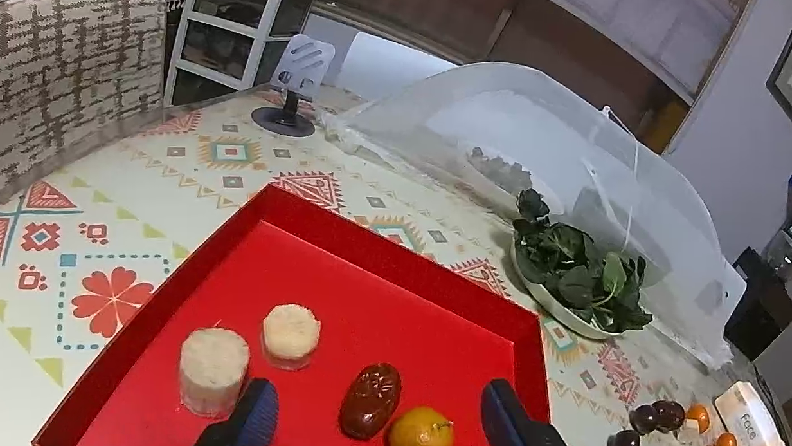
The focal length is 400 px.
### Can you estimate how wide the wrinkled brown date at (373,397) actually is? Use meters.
0.026

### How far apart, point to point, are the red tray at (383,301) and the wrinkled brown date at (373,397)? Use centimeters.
10.2

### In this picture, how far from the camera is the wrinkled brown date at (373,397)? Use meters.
0.194

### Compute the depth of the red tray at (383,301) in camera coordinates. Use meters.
0.286

